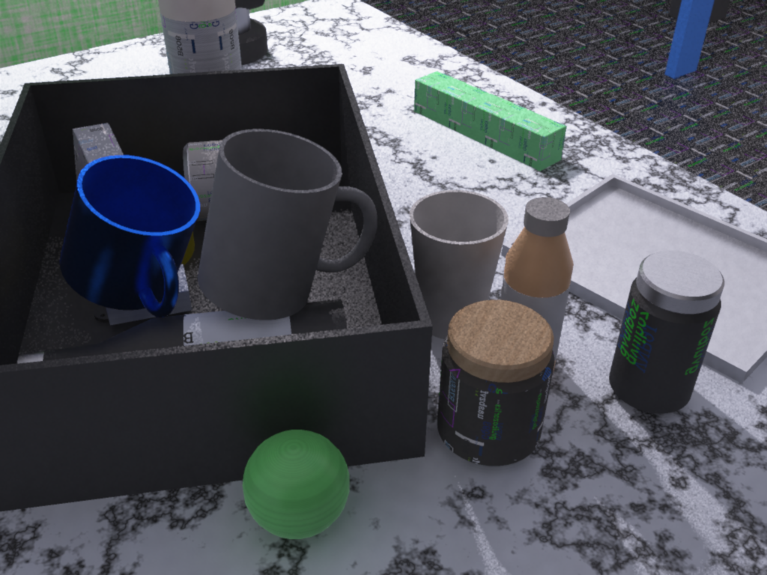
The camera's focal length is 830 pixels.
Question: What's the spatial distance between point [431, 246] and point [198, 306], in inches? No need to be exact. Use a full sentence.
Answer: The direct distance between point [431, 246] and point [198, 306] works out to 8 in.

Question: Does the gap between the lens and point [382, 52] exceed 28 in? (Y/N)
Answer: Y

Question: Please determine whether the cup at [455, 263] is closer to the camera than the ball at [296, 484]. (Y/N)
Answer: N

